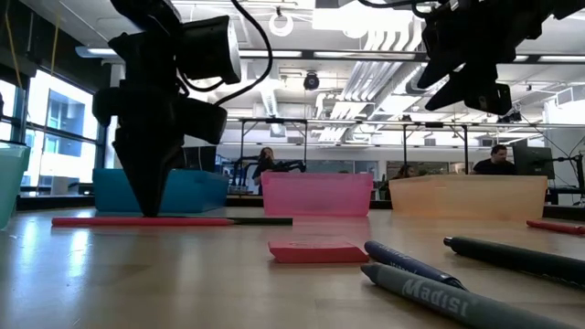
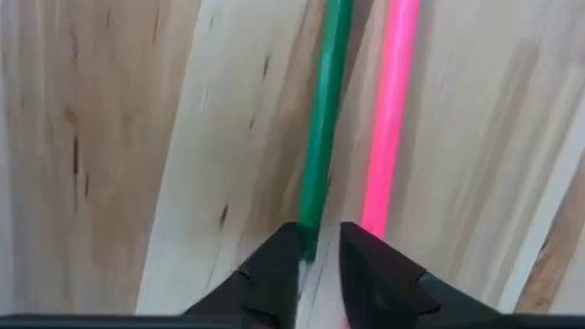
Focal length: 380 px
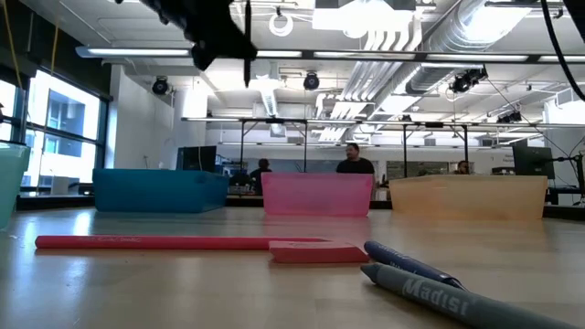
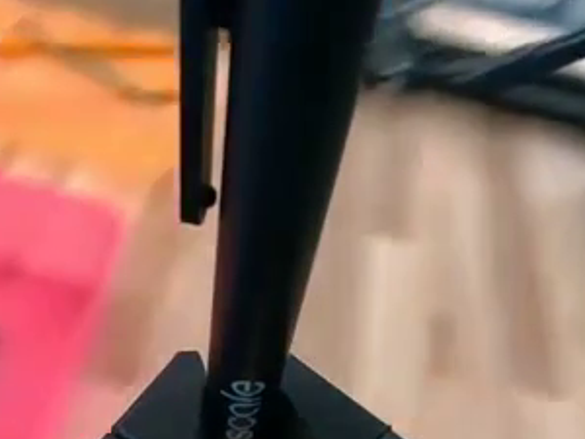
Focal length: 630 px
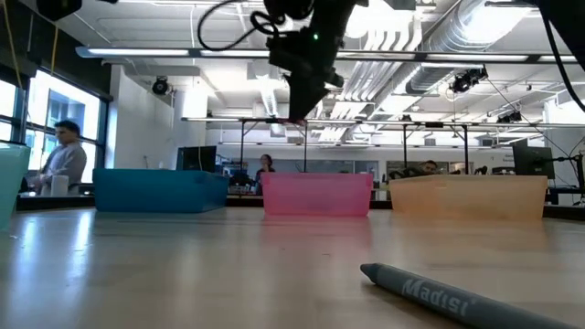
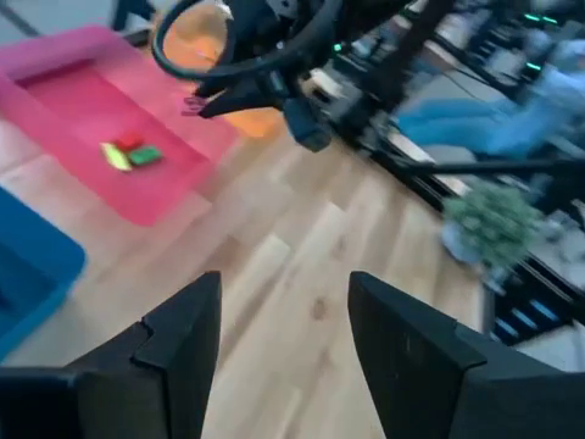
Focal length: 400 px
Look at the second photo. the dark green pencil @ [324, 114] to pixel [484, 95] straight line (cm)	5
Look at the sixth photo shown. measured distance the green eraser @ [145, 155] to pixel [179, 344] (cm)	49
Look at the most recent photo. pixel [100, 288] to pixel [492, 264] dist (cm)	62
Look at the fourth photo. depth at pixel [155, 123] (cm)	52
